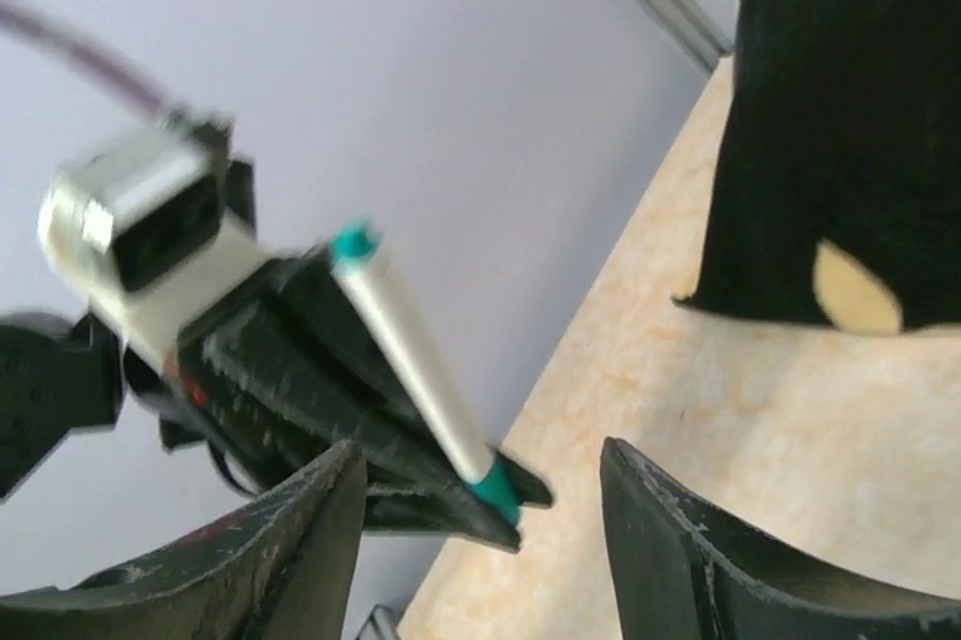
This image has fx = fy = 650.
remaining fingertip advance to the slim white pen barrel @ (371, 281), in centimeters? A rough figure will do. Looks like 4 centimeters.
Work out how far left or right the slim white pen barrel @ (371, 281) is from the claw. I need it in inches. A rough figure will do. Roughly 1 inch to the left for the slim white pen barrel @ (371, 281).
